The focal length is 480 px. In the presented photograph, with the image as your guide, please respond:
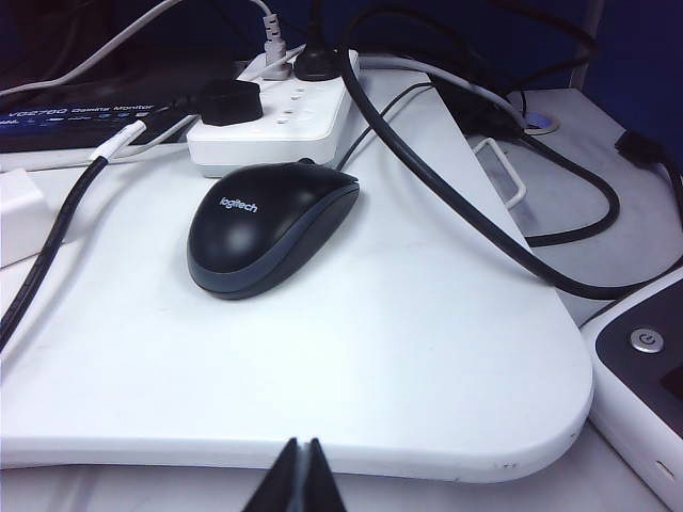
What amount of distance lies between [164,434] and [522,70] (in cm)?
54.5

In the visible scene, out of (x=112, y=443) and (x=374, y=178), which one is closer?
(x=112, y=443)

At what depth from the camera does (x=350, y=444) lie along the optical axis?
16.2 cm

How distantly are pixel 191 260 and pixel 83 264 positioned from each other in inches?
2.75

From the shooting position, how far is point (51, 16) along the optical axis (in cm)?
40.3

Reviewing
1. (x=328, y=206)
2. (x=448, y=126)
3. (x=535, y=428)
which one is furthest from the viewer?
(x=448, y=126)

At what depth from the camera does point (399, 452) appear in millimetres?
160

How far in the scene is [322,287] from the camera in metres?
0.225

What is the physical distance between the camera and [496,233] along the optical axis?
218 millimetres

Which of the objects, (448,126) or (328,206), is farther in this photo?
(448,126)

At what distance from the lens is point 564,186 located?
0.398 m

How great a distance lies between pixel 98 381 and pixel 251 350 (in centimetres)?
5.9

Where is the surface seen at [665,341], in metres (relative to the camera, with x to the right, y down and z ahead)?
(0.131, 0.036, 0.201)

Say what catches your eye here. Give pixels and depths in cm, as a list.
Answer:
- black mouse (272, 226): 21.5 cm
- white power strip (280, 117): 31.4 cm

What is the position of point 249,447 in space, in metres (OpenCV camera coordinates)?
(-0.033, 0.066, 0.166)

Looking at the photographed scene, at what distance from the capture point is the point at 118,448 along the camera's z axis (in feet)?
0.559

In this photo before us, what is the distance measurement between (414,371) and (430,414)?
1.9 cm

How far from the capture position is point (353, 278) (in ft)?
0.752
